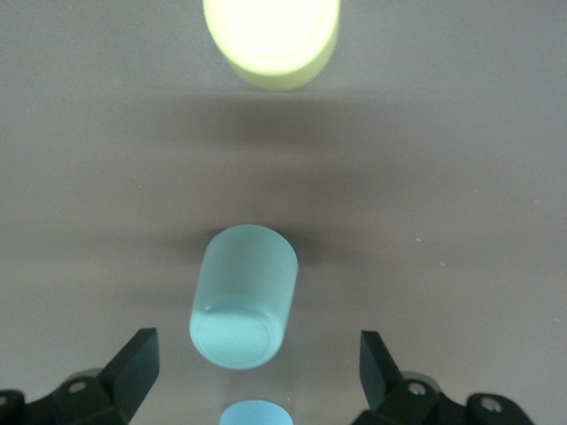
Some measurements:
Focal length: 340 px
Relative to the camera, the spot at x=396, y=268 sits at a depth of 28.1cm.
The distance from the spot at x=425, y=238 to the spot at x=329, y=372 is 15.7cm.
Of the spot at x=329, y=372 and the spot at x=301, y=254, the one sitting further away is the spot at x=329, y=372.
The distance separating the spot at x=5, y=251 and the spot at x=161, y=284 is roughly 12.7cm.
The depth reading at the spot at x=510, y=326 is 30.2cm.
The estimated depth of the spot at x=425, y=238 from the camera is 27.1cm.
